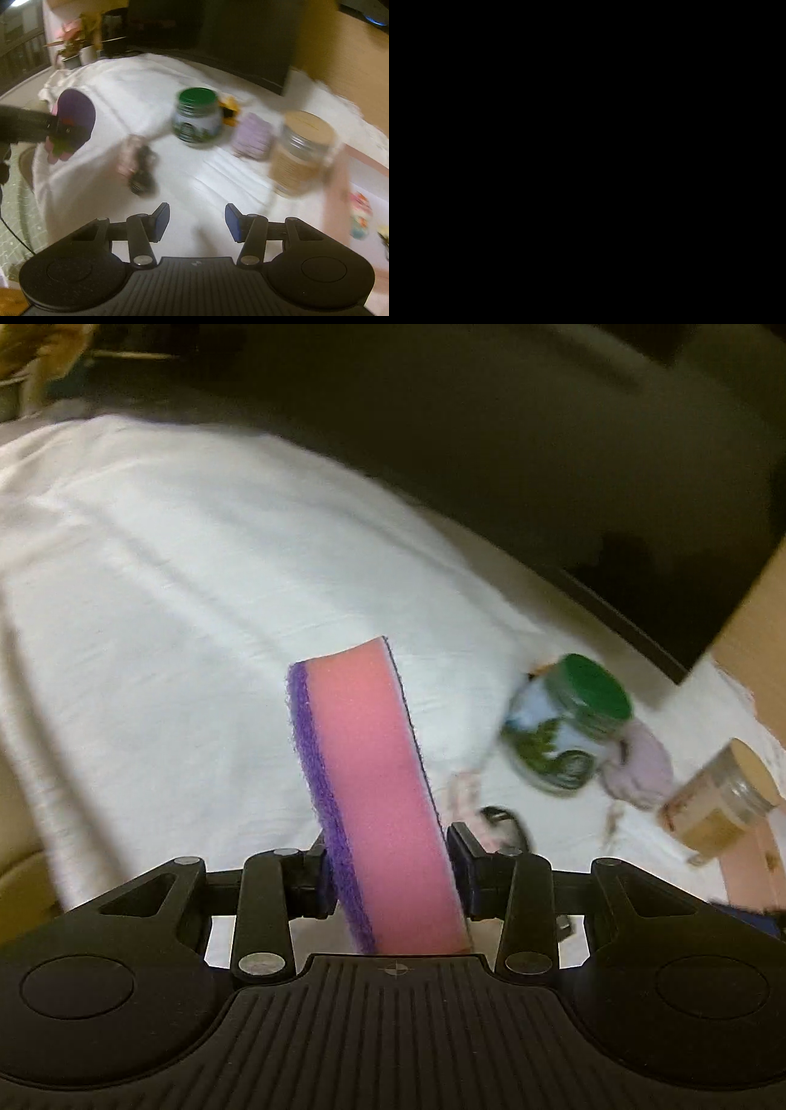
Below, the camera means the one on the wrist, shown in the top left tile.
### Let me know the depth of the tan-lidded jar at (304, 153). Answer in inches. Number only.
7

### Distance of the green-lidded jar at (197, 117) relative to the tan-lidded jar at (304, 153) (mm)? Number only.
162

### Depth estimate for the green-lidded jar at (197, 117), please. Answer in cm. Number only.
27

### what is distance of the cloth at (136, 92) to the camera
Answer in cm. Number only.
40

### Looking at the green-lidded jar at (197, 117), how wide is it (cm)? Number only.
9

